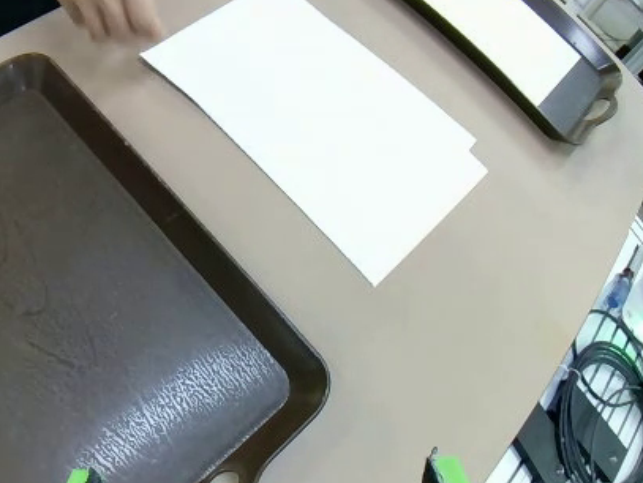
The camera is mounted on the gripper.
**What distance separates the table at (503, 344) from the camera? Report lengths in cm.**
51.3 cm, roughly.

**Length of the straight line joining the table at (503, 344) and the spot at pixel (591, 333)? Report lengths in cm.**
Just about 34.1 cm.

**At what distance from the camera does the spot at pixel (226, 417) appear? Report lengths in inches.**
I'd say 15.4 in.

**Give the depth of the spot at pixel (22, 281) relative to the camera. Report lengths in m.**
Somewhere near 0.377 m.

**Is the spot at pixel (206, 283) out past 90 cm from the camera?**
Nope

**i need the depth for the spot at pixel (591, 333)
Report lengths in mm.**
766 mm from the camera.

